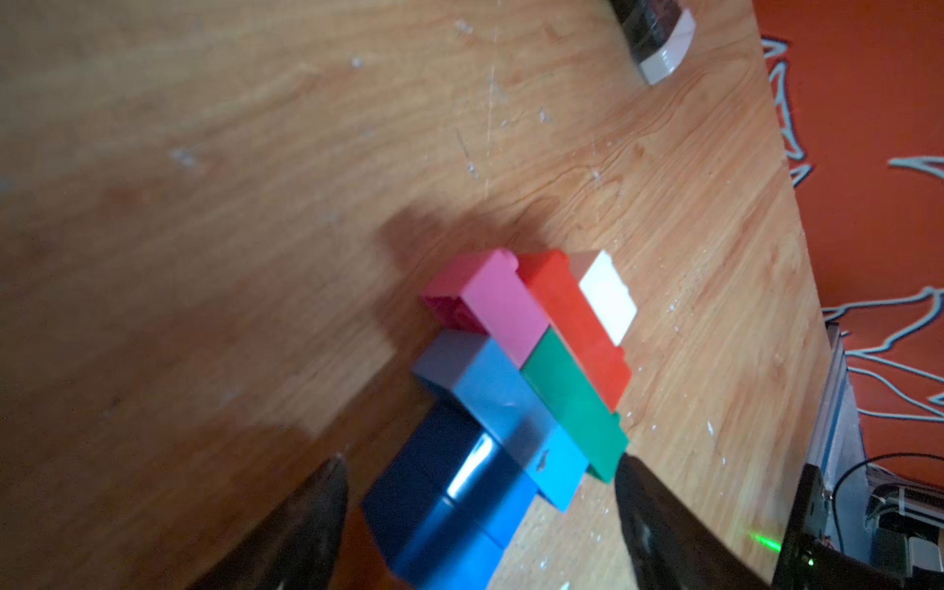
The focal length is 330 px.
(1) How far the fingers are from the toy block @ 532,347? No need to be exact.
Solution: Around 4 cm, I'd say.
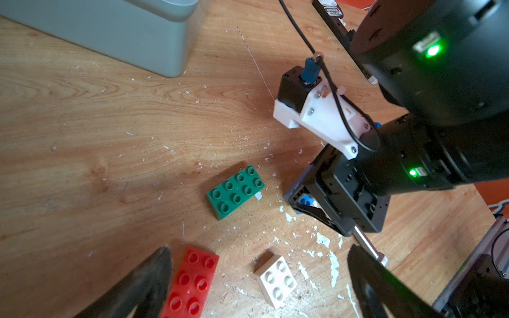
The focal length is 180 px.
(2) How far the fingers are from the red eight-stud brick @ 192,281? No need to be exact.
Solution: Around 10 cm, I'd say.
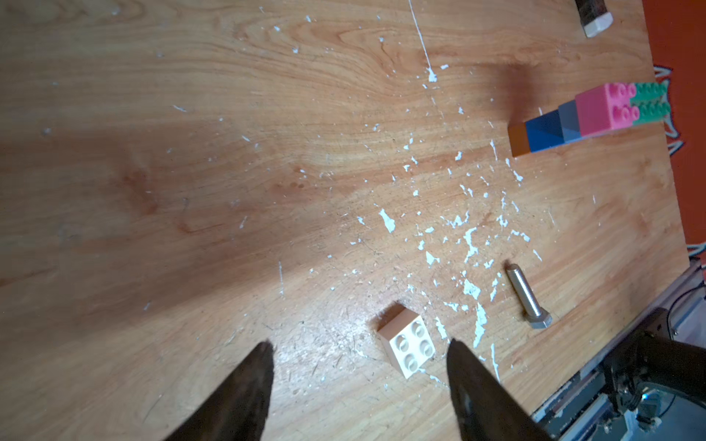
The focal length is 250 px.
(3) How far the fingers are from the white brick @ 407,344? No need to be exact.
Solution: Around 10 cm, I'd say.
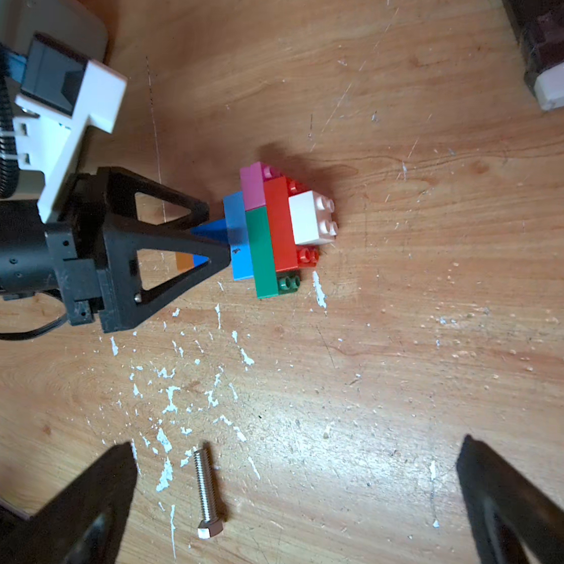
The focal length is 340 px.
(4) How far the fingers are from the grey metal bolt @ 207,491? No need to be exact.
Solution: Around 26 cm, I'd say.
